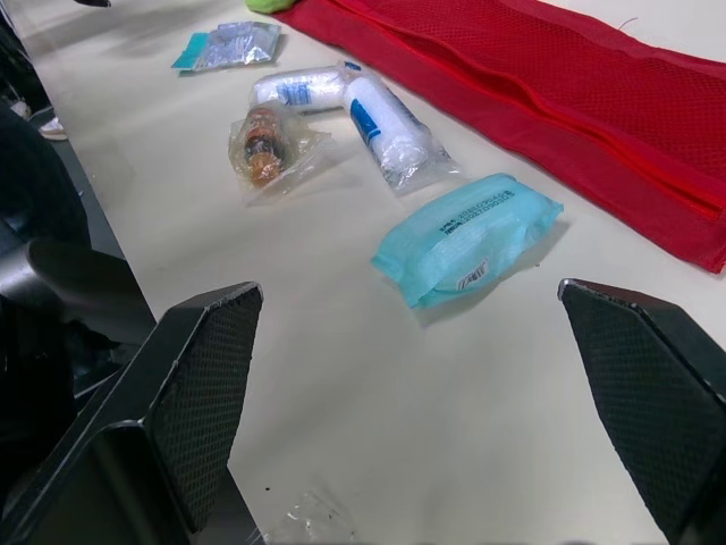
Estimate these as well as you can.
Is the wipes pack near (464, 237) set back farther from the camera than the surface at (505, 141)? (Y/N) N
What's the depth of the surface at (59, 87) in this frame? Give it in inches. 17.4 inches
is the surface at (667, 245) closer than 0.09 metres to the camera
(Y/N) N
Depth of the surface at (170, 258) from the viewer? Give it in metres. 0.275 metres
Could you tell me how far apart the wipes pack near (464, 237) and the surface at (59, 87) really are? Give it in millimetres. 455 millimetres
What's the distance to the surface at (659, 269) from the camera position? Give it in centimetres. 22.3 centimetres
